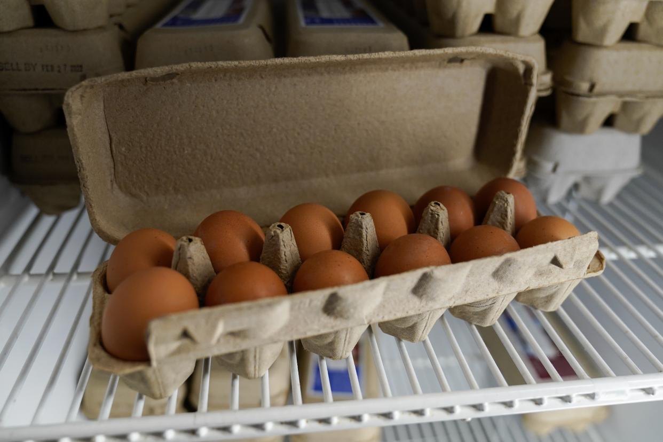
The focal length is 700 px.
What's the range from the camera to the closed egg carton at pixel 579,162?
approx. 56.9 centimeters
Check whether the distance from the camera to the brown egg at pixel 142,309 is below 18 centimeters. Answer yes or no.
no
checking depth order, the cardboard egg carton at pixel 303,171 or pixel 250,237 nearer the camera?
pixel 250,237
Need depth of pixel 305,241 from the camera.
approx. 42.9 centimeters
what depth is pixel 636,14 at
approx. 50.6 centimeters
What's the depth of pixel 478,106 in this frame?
approx. 52.4 centimeters
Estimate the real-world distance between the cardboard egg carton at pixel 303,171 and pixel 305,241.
approx. 9.3 centimeters
